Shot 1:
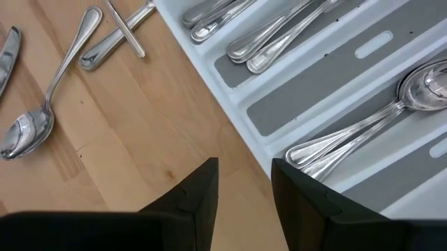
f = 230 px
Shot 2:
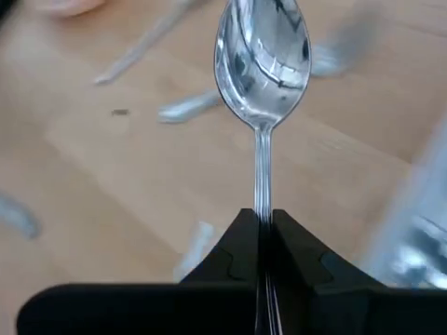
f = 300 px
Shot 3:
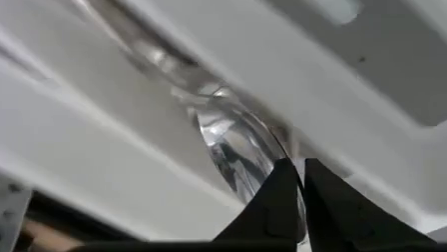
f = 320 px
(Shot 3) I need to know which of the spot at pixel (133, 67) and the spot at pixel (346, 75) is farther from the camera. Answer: the spot at pixel (133, 67)
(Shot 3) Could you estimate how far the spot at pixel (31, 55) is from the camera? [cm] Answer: 14.7 centimetres
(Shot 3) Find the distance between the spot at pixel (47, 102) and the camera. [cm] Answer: 18.9 centimetres
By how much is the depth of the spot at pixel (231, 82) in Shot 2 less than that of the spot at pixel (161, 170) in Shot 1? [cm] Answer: 11.5 centimetres
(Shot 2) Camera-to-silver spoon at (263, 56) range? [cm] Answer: 11.4 centimetres
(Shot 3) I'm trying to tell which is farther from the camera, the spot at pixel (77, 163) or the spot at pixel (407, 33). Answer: the spot at pixel (77, 163)
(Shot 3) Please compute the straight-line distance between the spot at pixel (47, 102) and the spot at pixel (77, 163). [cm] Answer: 3.7 centimetres
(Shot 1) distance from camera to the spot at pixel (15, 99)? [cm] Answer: 24.5 centimetres
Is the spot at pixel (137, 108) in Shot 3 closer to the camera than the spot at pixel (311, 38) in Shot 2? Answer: yes
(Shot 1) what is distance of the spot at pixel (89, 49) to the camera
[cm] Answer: 24.1 centimetres
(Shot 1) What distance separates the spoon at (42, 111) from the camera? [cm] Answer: 23.3 centimetres
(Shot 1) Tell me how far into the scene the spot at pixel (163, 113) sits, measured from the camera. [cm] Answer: 23.5 centimetres
